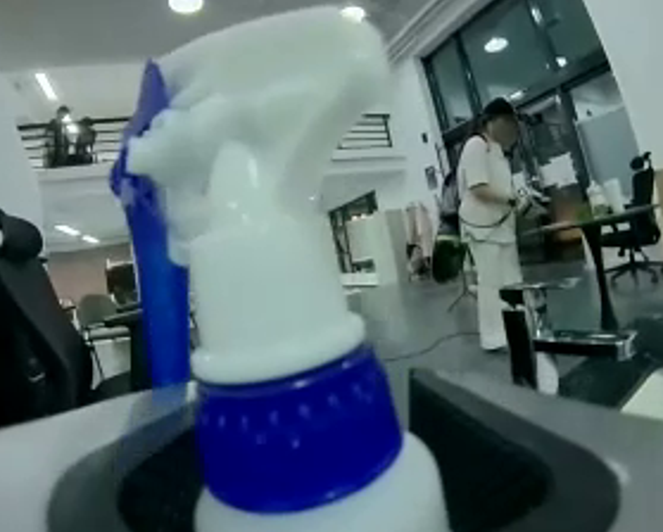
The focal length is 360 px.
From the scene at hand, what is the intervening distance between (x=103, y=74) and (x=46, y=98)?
143.7 centimetres

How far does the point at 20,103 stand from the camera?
5129 millimetres

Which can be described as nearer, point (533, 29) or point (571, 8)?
point (571, 8)

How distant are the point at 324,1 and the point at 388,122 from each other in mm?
2654

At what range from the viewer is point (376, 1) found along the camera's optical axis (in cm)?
511.2

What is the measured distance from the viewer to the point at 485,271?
1970 mm

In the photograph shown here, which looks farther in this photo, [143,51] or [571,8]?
[143,51]

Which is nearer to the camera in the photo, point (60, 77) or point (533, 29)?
point (533, 29)

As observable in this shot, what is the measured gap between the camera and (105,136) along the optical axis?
498.5 centimetres

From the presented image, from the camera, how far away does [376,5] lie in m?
5.225

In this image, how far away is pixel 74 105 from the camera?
548.5 centimetres

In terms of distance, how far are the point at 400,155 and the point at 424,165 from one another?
0.583 m

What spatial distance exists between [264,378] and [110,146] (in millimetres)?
6401

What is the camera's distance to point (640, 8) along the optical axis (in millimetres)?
2498

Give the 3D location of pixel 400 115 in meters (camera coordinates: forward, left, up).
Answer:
(6.411, -1.336, 2.893)

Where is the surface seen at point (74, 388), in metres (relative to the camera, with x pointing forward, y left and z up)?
(0.926, 0.744, -0.381)

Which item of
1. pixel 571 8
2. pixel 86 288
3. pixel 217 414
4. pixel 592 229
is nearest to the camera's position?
pixel 217 414

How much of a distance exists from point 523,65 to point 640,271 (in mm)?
3422

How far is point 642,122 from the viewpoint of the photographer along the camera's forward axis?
294.6 cm

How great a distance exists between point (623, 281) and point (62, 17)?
789.4 centimetres

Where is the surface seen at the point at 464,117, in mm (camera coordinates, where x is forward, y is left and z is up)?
(5603, -2320, 2529)

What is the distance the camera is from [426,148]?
6.118 meters

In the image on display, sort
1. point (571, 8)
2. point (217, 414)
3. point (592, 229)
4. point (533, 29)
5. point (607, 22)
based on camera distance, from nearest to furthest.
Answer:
point (217, 414) → point (592, 229) → point (607, 22) → point (571, 8) → point (533, 29)
